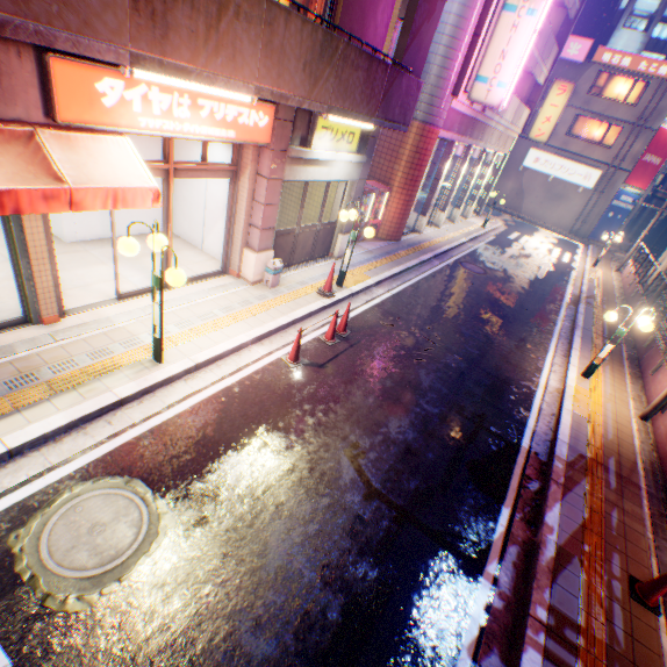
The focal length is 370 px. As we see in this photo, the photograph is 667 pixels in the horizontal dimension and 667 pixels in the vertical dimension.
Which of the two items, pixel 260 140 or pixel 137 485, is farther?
pixel 260 140

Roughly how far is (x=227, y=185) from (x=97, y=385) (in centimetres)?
581

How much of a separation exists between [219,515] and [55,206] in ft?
14.6

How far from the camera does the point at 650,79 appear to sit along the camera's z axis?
27395 mm

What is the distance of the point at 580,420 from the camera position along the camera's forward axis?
844cm

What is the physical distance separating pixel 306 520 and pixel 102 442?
306 centimetres

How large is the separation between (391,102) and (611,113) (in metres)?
30.9

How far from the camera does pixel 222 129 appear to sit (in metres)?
7.06

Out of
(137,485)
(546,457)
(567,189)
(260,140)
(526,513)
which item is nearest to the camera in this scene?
(137,485)

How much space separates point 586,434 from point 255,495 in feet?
24.1

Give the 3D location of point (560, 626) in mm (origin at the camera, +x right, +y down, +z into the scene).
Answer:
(2860, 3694, 4436)

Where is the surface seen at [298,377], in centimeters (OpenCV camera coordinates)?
(-71, 90, 753)

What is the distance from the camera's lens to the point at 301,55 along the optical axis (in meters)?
6.40

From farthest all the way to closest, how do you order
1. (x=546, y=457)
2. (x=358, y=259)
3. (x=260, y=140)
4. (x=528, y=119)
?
1. (x=528, y=119)
2. (x=358, y=259)
3. (x=260, y=140)
4. (x=546, y=457)

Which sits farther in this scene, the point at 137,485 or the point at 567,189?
the point at 567,189

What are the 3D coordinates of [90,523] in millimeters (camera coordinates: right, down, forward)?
(-2849, 2239, 4400)

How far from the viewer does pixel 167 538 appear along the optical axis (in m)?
4.45

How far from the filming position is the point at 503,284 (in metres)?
16.3

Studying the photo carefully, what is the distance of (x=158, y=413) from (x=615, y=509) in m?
8.02

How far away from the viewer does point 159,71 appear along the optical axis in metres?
4.81

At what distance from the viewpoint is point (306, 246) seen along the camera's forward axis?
1140 cm

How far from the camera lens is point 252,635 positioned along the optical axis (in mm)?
3854

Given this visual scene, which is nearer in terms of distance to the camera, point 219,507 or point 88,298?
point 219,507
